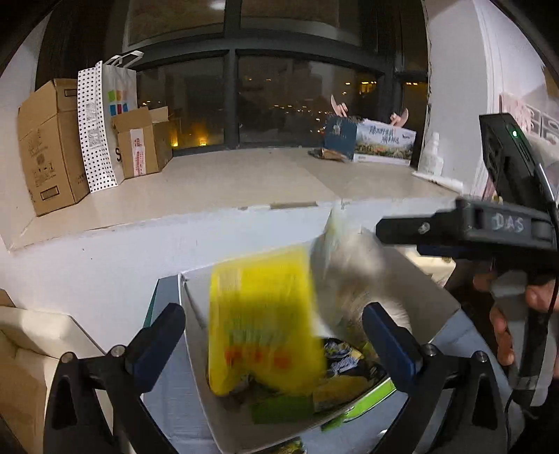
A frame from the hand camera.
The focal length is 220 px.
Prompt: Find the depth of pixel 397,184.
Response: about 511mm

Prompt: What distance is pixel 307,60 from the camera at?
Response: about 645mm

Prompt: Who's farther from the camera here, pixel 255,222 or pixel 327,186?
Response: pixel 327,186

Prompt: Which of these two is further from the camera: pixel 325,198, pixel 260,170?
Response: pixel 260,170

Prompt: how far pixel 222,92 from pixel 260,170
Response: about 443mm

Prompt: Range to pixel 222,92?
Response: about 663mm

